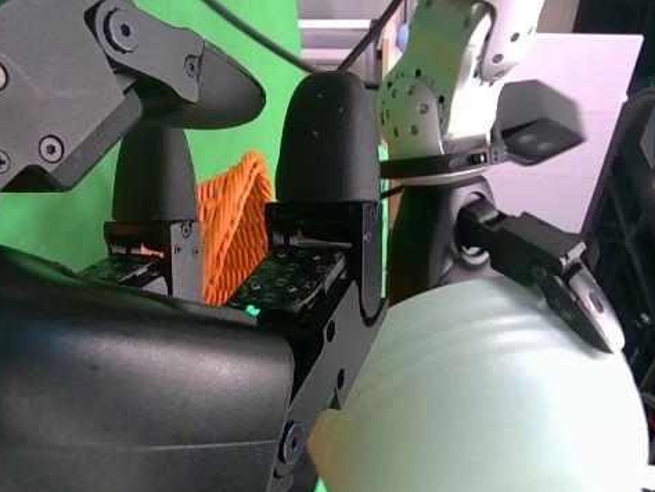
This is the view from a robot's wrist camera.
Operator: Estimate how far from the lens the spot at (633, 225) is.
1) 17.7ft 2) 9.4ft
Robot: 1
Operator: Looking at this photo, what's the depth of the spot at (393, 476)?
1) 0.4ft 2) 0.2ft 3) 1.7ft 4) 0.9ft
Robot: 4
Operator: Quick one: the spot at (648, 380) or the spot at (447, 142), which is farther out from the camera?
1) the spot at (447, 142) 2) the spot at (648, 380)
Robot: 2
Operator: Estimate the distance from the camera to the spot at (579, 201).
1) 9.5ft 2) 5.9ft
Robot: 1
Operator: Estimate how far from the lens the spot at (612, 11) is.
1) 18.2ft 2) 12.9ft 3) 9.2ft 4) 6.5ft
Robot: 1
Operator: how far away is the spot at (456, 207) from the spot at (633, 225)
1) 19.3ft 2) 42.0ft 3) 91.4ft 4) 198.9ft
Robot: 1
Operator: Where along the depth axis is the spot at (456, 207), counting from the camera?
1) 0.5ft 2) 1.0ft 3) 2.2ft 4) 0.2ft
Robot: 2
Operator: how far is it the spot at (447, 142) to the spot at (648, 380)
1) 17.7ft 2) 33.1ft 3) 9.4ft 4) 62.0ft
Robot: 1
